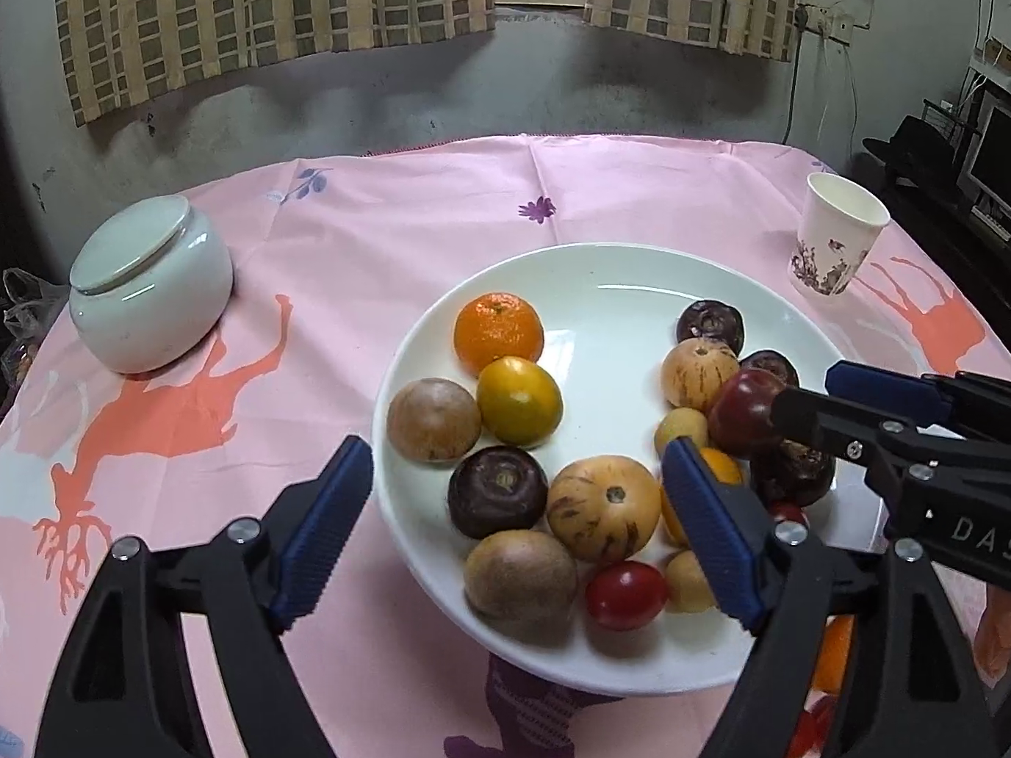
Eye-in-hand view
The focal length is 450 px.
The Euclidean distance from the mandarin seen at column 498, row 332 to the printed paper cup seen at column 840, row 236 measures 24.3 centimetres.
The Euclidean distance from the dark red plum seen at column 744, row 413 to the dark purple fruit seen at column 498, row 491 measures 10.5 centimetres.
The Euclidean distance from the white lidded jar seen at column 149, row 288 to the white plate seen at column 612, row 295 measures 29.3 centimetres.
The Euclidean distance from the striped yellow fruit seen at column 605, row 508 to the brown round fruit seen at column 433, row 420 measures 7.6 centimetres.
The real-world width of the yellow-green citrus is close to 3.6 centimetres.
